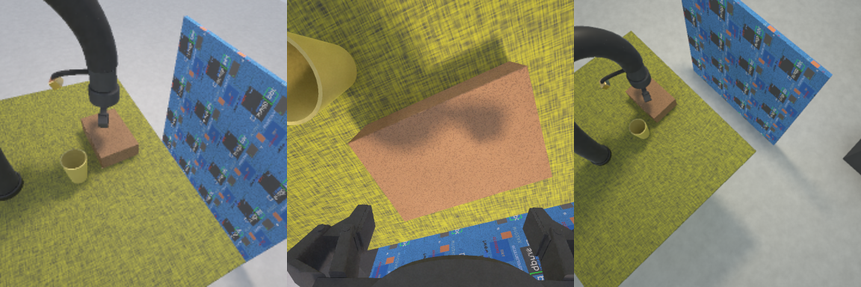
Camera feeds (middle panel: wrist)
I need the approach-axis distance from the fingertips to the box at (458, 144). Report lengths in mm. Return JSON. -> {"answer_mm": 80}
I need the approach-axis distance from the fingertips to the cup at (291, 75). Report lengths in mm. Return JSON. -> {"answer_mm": 106}
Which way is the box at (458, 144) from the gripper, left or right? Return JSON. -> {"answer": "right"}
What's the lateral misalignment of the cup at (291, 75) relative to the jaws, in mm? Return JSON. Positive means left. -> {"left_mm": 155}
